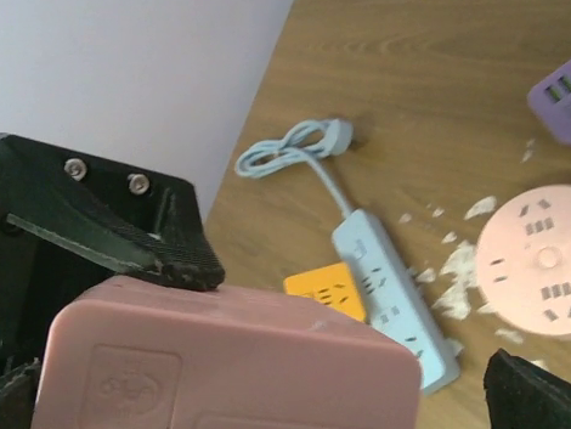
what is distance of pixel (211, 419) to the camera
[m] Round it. Around 0.07m.
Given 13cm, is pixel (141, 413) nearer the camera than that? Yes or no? Yes.
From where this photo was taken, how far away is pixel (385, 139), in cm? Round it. Around 49cm.
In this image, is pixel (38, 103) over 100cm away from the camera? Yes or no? No.
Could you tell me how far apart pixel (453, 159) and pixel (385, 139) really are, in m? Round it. Around 0.09m.
